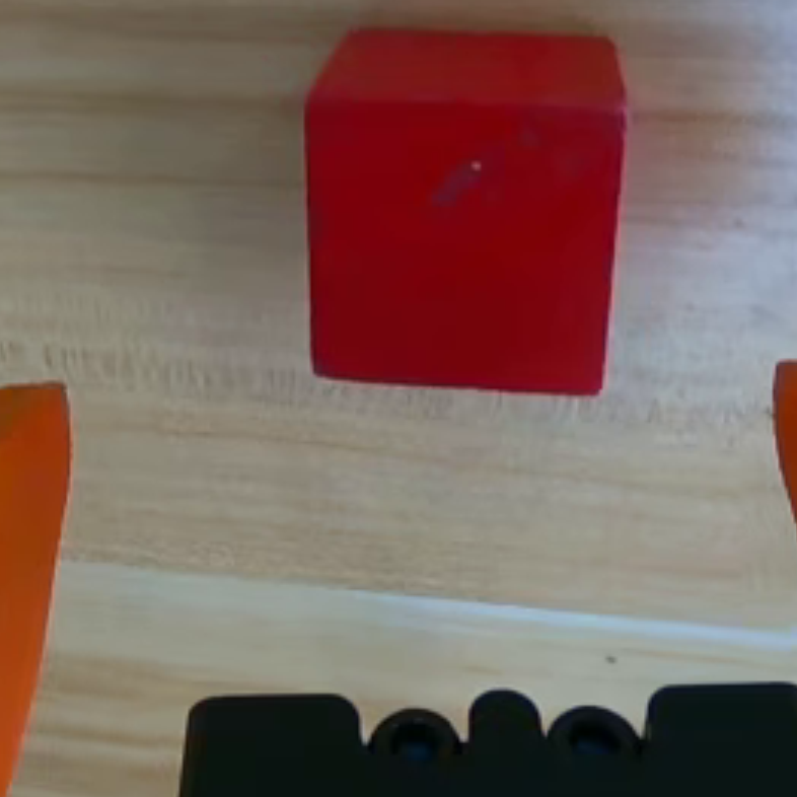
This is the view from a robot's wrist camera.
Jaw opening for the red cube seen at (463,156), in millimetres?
39
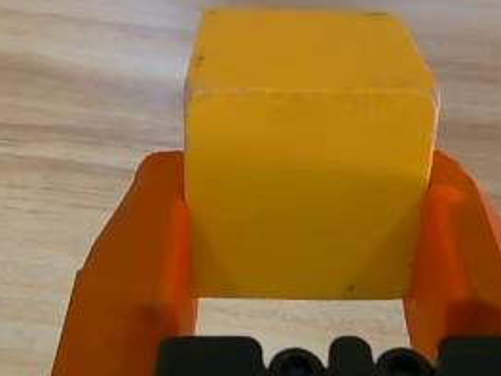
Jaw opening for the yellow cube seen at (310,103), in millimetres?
40
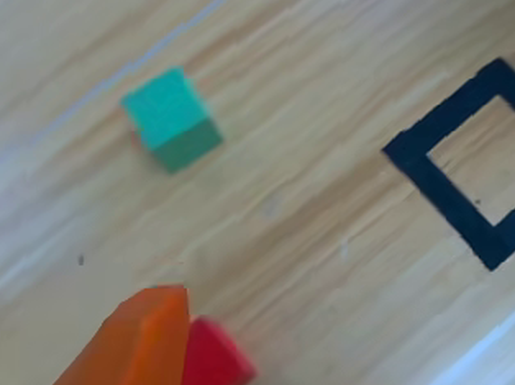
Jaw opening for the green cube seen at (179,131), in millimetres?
42
